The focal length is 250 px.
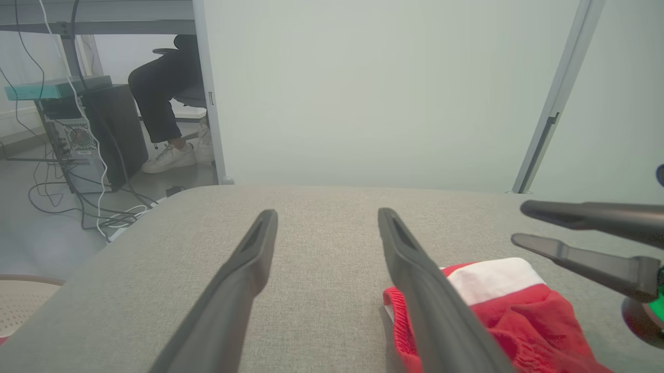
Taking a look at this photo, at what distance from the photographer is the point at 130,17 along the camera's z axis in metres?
0.696

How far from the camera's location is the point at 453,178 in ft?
2.835

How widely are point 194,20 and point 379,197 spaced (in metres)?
0.719

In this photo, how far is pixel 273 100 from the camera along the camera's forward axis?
749mm

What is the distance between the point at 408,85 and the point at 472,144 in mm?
285

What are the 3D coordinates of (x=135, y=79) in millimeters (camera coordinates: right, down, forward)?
(-996, -596, 1238)

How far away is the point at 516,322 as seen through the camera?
0.191 metres

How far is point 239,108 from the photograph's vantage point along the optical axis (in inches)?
29.98

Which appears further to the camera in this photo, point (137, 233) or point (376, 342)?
point (137, 233)

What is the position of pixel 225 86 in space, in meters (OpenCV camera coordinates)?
(-0.313, -0.325, 0.733)

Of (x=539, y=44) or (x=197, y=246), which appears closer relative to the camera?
(x=197, y=246)

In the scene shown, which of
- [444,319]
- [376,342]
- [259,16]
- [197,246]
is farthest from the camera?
[259,16]

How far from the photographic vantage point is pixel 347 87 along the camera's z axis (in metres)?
0.731

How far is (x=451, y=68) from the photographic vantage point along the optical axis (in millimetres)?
708

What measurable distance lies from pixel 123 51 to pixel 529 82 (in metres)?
3.509

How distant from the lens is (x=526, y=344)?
0.551 ft

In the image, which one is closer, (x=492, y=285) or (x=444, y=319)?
(x=444, y=319)

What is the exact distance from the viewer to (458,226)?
0.392 meters

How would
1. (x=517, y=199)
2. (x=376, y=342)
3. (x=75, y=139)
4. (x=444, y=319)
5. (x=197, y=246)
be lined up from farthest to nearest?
(x=75, y=139) > (x=517, y=199) > (x=197, y=246) > (x=376, y=342) > (x=444, y=319)

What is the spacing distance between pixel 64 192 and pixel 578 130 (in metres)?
2.212

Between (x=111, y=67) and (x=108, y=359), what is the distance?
11.693 ft

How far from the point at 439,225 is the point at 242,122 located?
2.140 ft

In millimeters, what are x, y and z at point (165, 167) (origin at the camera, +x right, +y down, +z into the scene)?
(-1067, -194, 1588)
